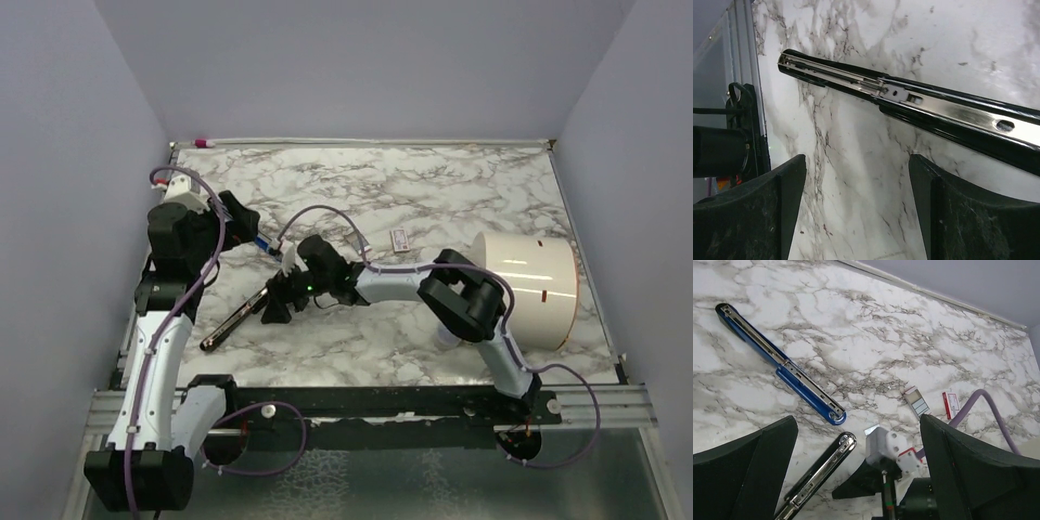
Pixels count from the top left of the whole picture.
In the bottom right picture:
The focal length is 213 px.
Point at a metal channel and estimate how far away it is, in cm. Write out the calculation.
Position in the image: (791, 368)
Edge pixels: (726, 305), (841, 416)
Size in the image = √((841 - 726)² + (416 - 305)²) = 160 px
Real size ≈ 26.9 cm
Distance = focal length · real size / size in the image = 213 · 26.9 / 160 = 35.8 cm
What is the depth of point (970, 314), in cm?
69.6
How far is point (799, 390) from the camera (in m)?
0.379
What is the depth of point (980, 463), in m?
0.072
